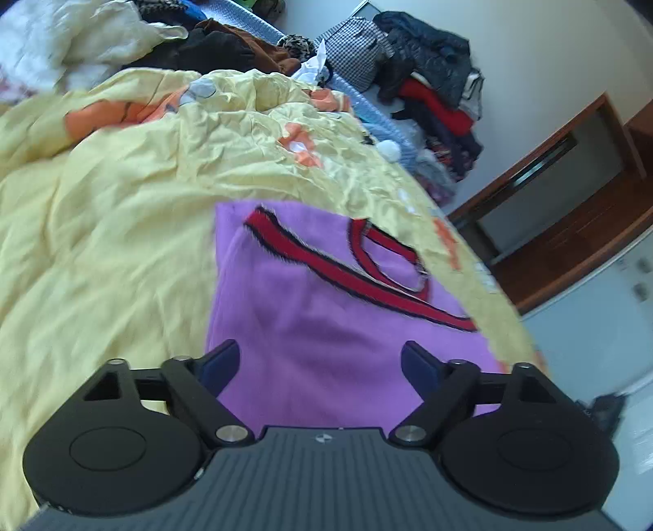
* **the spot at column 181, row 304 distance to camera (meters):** 0.195
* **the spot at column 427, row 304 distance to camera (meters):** 0.417
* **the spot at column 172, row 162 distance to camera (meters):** 0.244
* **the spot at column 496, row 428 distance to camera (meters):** 0.055
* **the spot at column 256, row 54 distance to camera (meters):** 0.531
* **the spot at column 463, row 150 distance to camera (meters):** 1.890
